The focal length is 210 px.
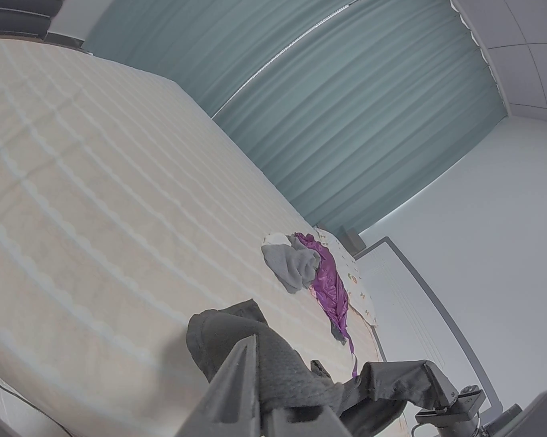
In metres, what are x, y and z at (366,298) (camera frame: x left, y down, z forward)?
(-0.554, 0.465, 1.118)

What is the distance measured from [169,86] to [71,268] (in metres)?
1.268

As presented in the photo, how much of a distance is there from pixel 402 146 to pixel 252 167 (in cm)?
135.8

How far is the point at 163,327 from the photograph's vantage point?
23.5 centimetres

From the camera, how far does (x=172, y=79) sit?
143.2 centimetres

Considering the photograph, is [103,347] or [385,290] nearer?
[103,347]

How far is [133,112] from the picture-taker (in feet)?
1.676

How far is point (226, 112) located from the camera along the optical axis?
1562mm

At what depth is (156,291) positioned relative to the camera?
0.263 m

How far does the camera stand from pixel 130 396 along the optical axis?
0.142 metres

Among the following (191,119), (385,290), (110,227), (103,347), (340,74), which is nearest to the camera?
(103,347)

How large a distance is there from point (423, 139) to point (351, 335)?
5.834 ft

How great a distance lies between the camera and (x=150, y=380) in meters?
0.173

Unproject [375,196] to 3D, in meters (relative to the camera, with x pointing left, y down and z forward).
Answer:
(-0.951, -0.213, 1.835)

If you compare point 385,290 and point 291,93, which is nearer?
point 385,290

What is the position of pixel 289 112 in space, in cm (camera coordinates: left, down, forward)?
(-13.0, -84.3, 156.1)

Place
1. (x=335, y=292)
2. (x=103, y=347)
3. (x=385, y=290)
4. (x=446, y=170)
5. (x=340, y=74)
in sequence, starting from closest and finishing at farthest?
(x=103, y=347) → (x=335, y=292) → (x=385, y=290) → (x=340, y=74) → (x=446, y=170)

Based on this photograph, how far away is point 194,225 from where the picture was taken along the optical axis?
436mm

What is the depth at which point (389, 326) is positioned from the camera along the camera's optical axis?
1053mm

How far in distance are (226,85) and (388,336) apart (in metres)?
2.073

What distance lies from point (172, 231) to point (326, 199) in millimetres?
1641

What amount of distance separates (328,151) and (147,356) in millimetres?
1768

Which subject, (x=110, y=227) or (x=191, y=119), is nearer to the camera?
(x=110, y=227)
